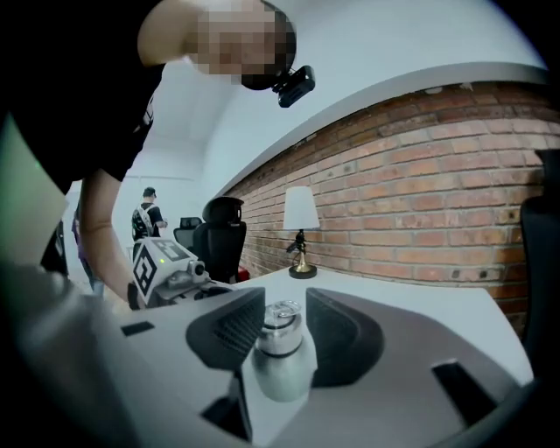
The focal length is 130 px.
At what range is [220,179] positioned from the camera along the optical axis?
1447 mm

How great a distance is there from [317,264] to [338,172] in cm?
44.7

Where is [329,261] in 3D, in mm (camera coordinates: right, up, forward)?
(216, -180, 583)

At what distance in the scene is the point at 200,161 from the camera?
277.0cm

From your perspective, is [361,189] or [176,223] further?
[176,223]

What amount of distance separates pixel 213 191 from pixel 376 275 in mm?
2051

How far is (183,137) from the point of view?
220.2 centimetres

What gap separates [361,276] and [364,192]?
33.0 centimetres

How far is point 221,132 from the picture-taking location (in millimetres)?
1465

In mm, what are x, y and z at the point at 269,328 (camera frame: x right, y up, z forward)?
(-14, -108, 114)

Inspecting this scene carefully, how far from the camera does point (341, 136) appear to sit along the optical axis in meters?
0.506

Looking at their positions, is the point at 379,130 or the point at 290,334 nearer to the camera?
the point at 290,334

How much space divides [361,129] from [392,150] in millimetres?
157

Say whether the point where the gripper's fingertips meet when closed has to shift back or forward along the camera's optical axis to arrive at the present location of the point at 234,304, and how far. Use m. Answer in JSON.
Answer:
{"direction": "back", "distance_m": 0.031}

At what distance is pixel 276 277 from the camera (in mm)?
546

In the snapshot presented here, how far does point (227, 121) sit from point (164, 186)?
226.2cm

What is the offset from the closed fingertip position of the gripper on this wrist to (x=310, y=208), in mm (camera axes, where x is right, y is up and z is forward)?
(115, 107, 411)

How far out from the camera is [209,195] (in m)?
1.985

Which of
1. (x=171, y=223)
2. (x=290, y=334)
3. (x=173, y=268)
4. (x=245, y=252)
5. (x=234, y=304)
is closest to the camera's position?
(x=234, y=304)

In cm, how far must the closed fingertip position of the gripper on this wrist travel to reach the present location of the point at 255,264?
109.3

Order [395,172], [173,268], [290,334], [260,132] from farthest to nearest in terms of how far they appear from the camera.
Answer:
[260,132] → [395,172] → [173,268] → [290,334]

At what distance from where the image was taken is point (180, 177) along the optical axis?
8.325 feet

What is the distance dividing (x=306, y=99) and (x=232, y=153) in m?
0.909

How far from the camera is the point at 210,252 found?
0.694m

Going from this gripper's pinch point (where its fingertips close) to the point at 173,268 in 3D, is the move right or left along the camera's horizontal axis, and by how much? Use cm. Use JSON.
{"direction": "left", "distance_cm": 14.1}

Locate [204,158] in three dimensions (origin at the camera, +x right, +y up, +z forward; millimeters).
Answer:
(-1722, 1397, 2504)

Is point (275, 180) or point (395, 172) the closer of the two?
point (395, 172)
